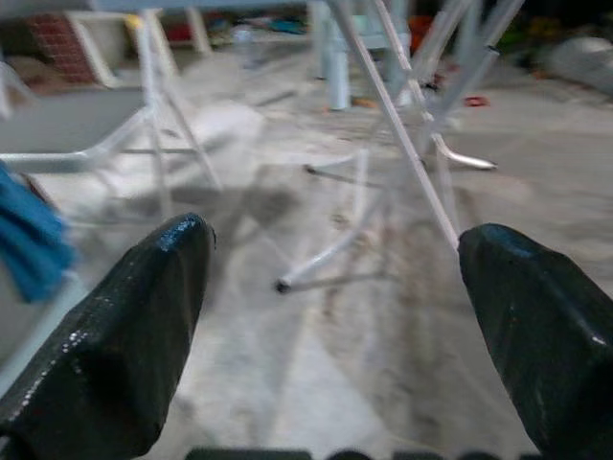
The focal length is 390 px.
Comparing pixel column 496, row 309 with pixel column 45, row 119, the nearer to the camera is pixel column 496, row 309.
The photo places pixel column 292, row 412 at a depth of 777 mm.
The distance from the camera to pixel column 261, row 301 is 962 mm.
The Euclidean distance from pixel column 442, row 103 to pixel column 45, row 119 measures 860 mm.
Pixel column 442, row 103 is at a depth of 701 mm.
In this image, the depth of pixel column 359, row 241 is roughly 1071 mm.
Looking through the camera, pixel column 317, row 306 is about 936 mm away.
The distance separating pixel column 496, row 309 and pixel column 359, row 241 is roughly 993 mm.
